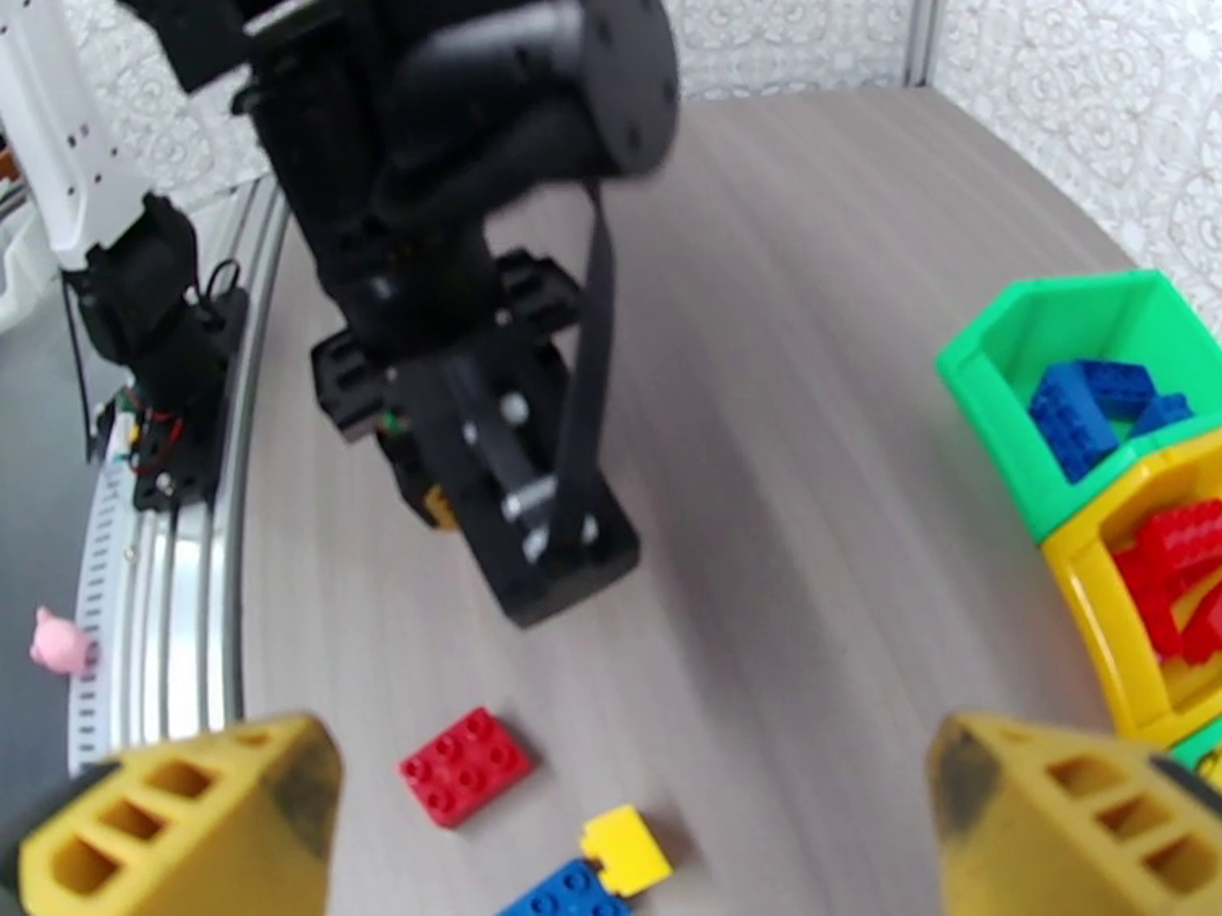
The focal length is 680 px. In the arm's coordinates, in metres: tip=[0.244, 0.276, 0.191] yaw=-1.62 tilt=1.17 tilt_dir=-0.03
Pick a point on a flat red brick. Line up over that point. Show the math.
Flat red brick: at (465, 764)
Spot straight below the gripper: (666, 847)
Error right in the picture ≈ -0.079 m
Error up in the picture ≈ 0.031 m
Picture right, in the arm's axes = (cos(yaw), sin(yaw)) = (cos(-1.62), sin(-1.62)) = (-0.049, -0.999)
Picture up, in the arm's axes = (-sin(yaw), cos(yaw)) = (0.999, -0.049)
Move = error right × picture right + error up × picture up = -0.079 × (-0.049, -0.999) + 0.031 × (0.999, -0.049) = (0.035, 0.077) m
New position = tip + move = (0.244, 0.276) + (0.035, 0.077) = (0.279, 0.353) m
Length of the move = √(0.035² + 0.077²) = 0.085 m
Lined up before the move (within 0.02 m)? 0.085 ≥ 0.02, so no
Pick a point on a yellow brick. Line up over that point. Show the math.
Yellow brick: at (628, 847)
Spot straight below the gripper: (666, 847)
Error right in the picture ≈ -0.013 m
Error up in the picture ≈ -0.002 m
Picture right, in the arm's axes = (cos(yaw), sin(yaw)) = (cos(-1.62), sin(-1.62)) = (-0.049, -0.999)
Picture up, in the arm's axes = (-sin(yaw), cos(yaw)) = (0.999, -0.049)
Move = error right × picture right + error up × picture up = -0.013 × (-0.049, -0.999) + (-0.002) × (0.999, -0.049) = (-0.001, 0.013) m
New position = tip + move = (0.244, 0.276) + (-0.001, 0.013) = (0.243, 0.289) m
Length of the move = √((-0.001)² + 0.013²) = 0.013 m
Lined up before the move (within 0.02 m)? 0.013 < 0.02, so yes
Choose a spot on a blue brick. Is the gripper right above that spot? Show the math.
Blue brick: at (567, 892)
Spot straight below the gripper: (666, 847)
Error right in the picture ≈ -0.036 m
Error up in the picture ≈ -0.020 m
Picture right, in the arm's axes = (cos(yaw), sin(yaw)) = (cos(-1.62), sin(-1.62)) = (-0.049, -0.999)
Picture up, in the arm's axes = (-sin(yaw), cos(yaw)) = (0.999, -0.049)
Move = error right × picture right + error up × picture up = -0.036 × (-0.049, -0.999) + (-0.020) × (0.999, -0.049) = (-0.018, 0.037) m
New position = tip + move = (0.244, 0.276) + (-0.018, 0.037) = (0.226, 0.313) m
Length of the move = √((-0.018)² + 0.037²) = 0.041 m
Lined up (within 0.02 m)? 0.041 ≥ 0.02, so no
